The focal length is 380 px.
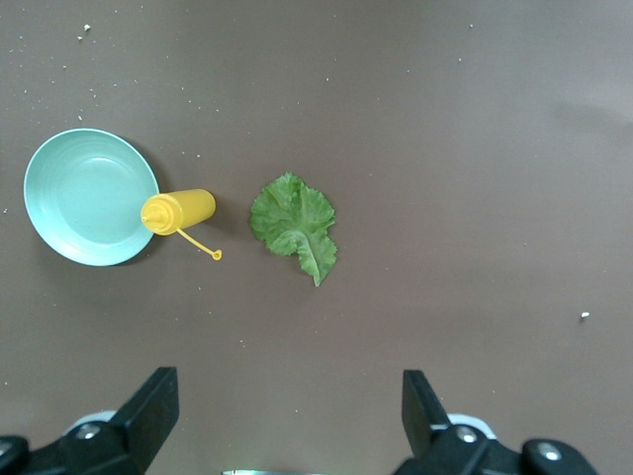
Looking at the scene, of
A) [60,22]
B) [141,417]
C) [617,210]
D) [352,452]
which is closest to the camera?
[141,417]

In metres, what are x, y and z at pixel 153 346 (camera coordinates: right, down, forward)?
(-0.268, 0.174, 0.618)

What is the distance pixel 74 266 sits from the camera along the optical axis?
595mm

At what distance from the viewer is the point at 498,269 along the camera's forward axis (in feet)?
1.921

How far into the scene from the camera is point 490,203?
567mm

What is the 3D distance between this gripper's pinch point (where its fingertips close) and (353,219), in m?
0.425

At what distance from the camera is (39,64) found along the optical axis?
53.9 cm

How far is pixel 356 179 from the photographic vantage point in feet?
1.849

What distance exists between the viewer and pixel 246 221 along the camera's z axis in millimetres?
578

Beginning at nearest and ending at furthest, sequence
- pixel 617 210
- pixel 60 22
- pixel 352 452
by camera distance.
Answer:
pixel 60 22 → pixel 617 210 → pixel 352 452

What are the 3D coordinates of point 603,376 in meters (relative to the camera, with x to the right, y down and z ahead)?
(0.463, 0.223, 0.617)

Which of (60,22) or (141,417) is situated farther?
(60,22)

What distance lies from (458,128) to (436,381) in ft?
1.308

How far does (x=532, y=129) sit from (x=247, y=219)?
0.435 metres

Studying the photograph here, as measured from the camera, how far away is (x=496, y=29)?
522 mm

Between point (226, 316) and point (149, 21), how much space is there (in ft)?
1.445

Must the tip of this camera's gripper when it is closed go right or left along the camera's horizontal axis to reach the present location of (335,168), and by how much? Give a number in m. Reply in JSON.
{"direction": "right", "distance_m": 0.035}

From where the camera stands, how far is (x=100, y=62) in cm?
53.7

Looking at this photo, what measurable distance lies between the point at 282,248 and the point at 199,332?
200 millimetres

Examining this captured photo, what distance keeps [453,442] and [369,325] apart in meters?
0.513

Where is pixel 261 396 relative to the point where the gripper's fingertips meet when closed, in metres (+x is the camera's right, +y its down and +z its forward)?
(-0.085, 0.200, 0.468)

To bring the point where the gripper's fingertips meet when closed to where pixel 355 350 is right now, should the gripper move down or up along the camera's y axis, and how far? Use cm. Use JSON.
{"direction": "down", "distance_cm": 11.9}

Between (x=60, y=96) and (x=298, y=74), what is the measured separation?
13.54 inches

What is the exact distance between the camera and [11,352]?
24.56 inches

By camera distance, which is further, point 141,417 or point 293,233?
point 293,233

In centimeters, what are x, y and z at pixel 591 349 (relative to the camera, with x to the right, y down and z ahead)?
(43.8, 17.7, 60.9)

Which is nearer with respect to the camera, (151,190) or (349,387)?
(151,190)
